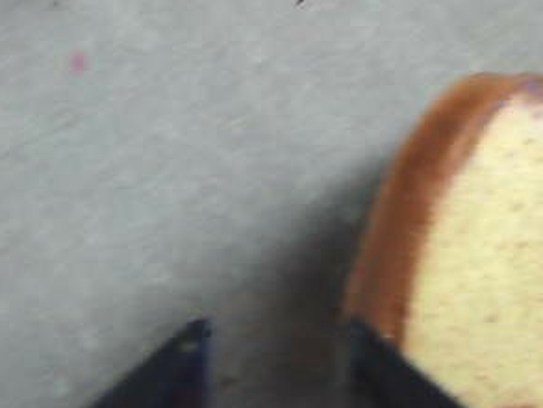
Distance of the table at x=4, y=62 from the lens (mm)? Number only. 472
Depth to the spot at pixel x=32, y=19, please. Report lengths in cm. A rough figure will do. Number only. 46
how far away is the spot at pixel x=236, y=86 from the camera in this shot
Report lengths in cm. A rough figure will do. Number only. 40
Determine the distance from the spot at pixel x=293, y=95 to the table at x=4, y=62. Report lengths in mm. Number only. 183
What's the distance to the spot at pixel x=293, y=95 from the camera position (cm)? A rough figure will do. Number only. 39
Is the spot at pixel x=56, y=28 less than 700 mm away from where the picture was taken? Yes
